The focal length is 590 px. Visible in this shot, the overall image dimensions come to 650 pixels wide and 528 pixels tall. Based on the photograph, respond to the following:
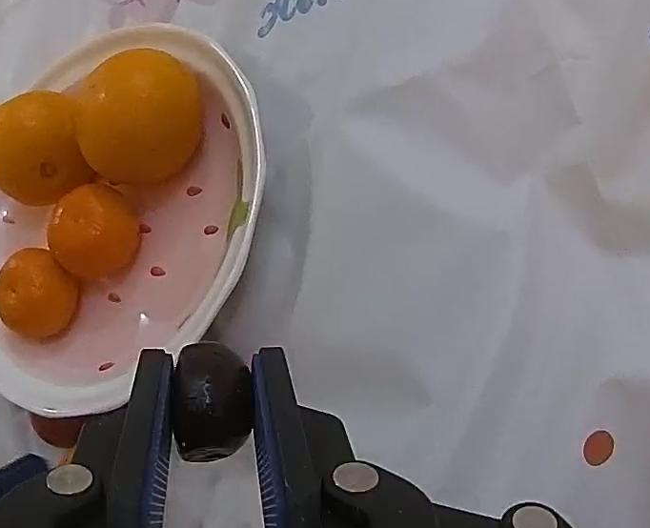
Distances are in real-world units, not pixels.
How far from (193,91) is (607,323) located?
0.618 ft

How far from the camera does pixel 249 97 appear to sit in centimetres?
23.2

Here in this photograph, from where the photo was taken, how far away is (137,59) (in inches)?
9.29

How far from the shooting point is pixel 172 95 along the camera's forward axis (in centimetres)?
23.6

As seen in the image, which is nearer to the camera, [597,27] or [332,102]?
[597,27]

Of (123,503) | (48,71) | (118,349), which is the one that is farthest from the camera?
(48,71)

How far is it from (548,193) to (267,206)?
0.11 m

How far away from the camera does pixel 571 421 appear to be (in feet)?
0.53

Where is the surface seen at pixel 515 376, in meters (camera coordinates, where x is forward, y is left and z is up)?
(0.177, -0.061, -0.036)

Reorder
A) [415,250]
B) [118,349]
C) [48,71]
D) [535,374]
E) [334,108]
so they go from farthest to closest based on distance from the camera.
[48,71], [118,349], [334,108], [415,250], [535,374]

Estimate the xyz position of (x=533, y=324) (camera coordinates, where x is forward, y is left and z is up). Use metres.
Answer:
(0.180, -0.067, -0.020)

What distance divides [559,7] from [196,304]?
187 mm

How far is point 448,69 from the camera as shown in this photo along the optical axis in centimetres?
20.9

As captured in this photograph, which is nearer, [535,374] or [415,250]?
[535,374]

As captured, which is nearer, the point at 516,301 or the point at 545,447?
the point at 545,447

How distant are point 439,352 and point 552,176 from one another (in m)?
0.07

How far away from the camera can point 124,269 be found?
0.883 feet

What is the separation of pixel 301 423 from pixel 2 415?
24.6cm

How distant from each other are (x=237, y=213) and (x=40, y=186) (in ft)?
0.36

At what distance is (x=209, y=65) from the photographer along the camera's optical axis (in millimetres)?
252

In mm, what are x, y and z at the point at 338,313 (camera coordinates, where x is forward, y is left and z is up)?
(208, -5, -17)

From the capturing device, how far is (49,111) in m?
0.25

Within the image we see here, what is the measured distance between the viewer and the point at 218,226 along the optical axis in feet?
0.82
